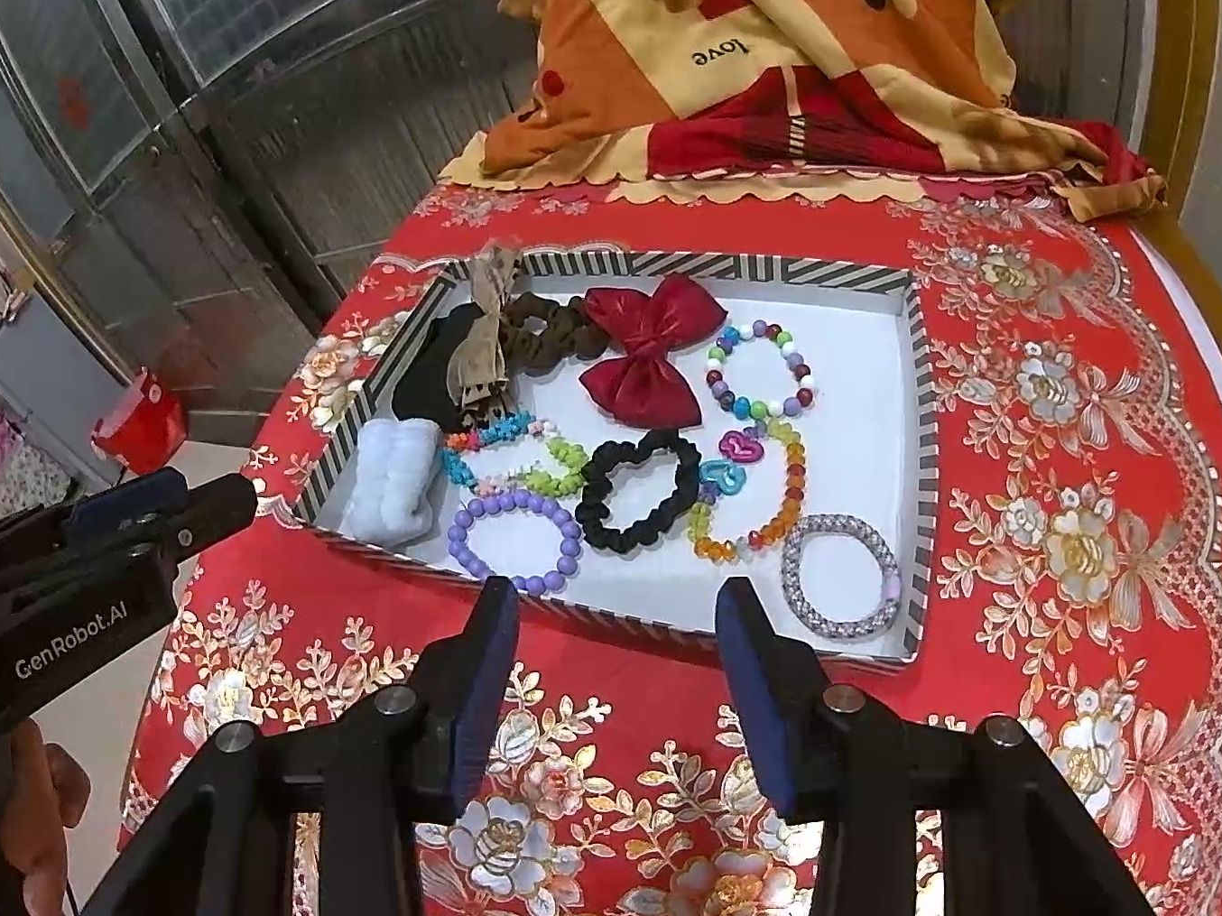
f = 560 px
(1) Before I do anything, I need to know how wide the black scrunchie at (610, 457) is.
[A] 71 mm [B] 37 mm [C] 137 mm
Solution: A
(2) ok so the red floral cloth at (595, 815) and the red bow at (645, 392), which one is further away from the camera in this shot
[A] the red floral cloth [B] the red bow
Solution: B
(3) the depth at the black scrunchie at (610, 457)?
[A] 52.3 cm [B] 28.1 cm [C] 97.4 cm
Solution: B
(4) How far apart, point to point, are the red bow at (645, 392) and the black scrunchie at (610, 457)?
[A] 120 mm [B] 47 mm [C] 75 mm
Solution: B
